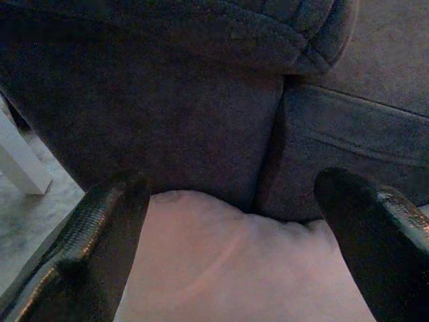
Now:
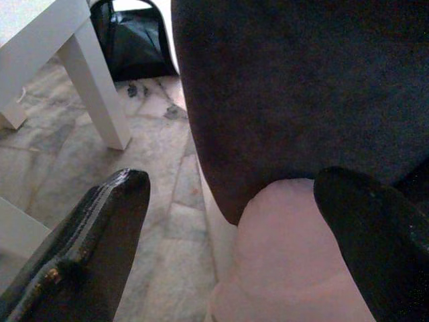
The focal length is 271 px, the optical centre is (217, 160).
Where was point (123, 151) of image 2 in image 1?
[43, 195]
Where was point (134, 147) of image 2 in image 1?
[55, 189]
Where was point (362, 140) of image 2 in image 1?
[198, 148]
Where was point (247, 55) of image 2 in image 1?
[61, 93]
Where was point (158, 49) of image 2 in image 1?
hidden
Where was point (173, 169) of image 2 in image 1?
hidden
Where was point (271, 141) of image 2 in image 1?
[127, 161]
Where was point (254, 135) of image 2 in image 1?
[111, 159]
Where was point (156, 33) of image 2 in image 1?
hidden
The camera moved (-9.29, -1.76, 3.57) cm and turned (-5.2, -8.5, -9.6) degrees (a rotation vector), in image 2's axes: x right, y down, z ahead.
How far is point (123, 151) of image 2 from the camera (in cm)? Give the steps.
Match in image 1: (43, 195)
Lens distortion: small
Corrected for the turn = (43, 195) rotated by (5.2, 8.5, 9.6) degrees = (94, 145)
Disparity in x = 94 − 123 = -29 px
Pixels from centre = 94 − 217 = -123 px
Depth = (focal length × move right − pixels from centre × move ahead) / disparity = (271 × (-9.29) − (-123) × 3.57) / (-29) = (-2517.59 − (-439.11)) / (-29) = -2078.48 / (-29) = 71.7 cm
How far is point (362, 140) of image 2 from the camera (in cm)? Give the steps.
Match in image 1: (198, 148)
Lens distortion: small
Corrected for the turn = (198, 148) rotated by (5.2, 8.5, 9.6) degrees = (242, 124)
Disparity in x = 242 − 362 = -120 px
Pixels from centre = 242 − 217 = 25 px
Depth = (focal length × move right − pixels from centre × move ahead) / disparity = (271 × (-9.29) − 25 × 3.57) / (-120) = (-2517.59 − 89.25) / (-120) = -2606.84 / (-120) = 21.7 cm
